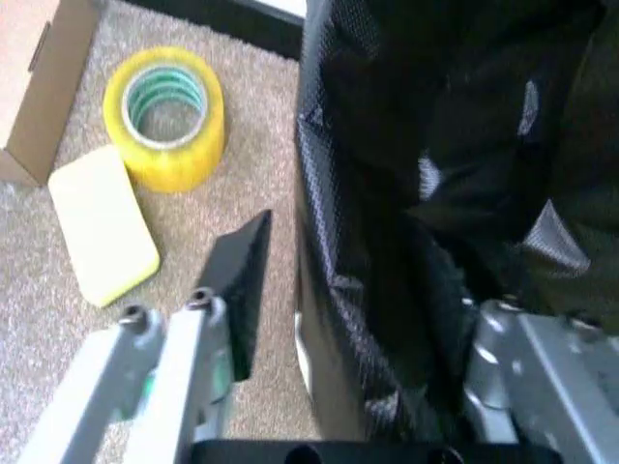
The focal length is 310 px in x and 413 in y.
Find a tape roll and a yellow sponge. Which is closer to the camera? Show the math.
Tape roll: at (162, 72), depth: about 35.2 cm
Yellow sponge: at (112, 250), depth: about 29.8 cm
Comparison: 29.8 < 35.2
Answer: yellow sponge
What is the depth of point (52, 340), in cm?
29.2
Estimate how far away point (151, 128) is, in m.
0.367
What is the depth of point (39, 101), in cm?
31.2
